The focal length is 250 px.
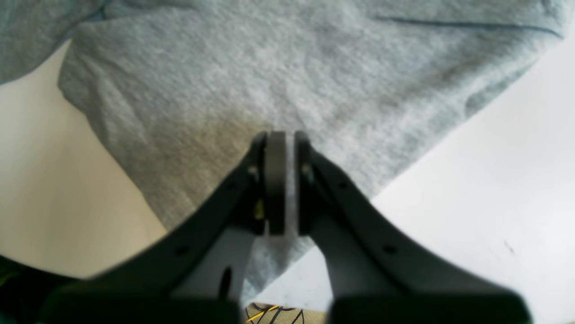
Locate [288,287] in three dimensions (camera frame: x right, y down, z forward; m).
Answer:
(0.000, 0.070, 0.137)

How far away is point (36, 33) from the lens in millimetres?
149

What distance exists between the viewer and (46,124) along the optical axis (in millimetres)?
155

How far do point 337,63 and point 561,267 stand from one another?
0.147 m

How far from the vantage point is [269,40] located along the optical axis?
0.425 feet

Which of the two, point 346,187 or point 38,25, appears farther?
point 38,25

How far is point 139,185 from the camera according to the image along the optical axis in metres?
0.146

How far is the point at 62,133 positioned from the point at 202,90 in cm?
9.8

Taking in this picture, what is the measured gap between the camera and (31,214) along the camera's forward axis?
16.1cm

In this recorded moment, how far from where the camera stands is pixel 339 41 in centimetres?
12.4

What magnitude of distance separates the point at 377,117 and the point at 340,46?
0.040m

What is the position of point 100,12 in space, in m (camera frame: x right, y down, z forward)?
(-0.111, -0.089, 0.144)

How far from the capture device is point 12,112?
0.524 feet

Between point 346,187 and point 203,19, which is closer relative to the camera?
point 346,187

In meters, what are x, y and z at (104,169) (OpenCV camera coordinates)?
(-0.112, 0.004, 0.150)

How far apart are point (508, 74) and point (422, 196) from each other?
68 millimetres

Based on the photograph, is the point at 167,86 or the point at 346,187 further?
the point at 167,86

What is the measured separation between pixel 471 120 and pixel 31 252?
0.276 m

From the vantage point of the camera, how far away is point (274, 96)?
5.15 inches

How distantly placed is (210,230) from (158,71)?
0.116m

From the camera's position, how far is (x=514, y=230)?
4.64 inches
